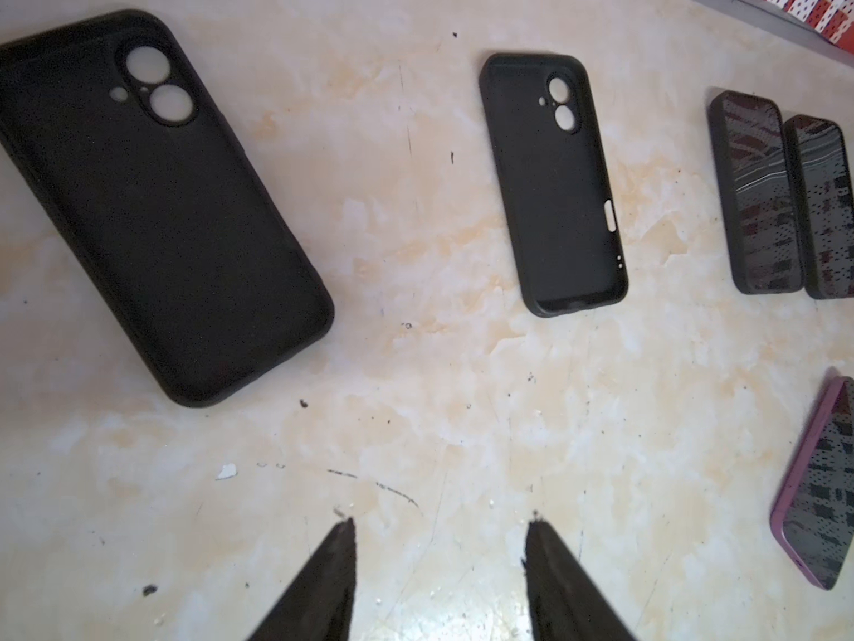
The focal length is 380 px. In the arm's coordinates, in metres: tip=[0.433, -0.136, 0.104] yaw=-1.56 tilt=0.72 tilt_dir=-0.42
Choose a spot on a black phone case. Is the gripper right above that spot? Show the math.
Black phone case: pixel (152, 196)
Spot straight below the gripper: (370, 480)
Gap right in the picture ≈ -0.097 m
Gap up in the picture ≈ 0.116 m
Picture right, in the arm's axes = (cos(yaw), sin(yaw)) = (cos(-1.56), sin(-1.56)) = (0.011, -1.000)
Picture up, in the arm's axes = (-sin(yaw), cos(yaw)) = (1.000, 0.011)
Move = gap right · picture right + gap up · picture up = -0.097 · (0.011, -1.000) + 0.116 · (1.000, 0.011) = (0.115, 0.098) m
Target = tip + move = (0.433, -0.136) + (0.115, 0.098) = (0.548, -0.038) m
Length of the move = √(0.115² + 0.098²) = 0.151 m
Lined up (within 0.02 m)? 0.151 ≥ 0.02, so no
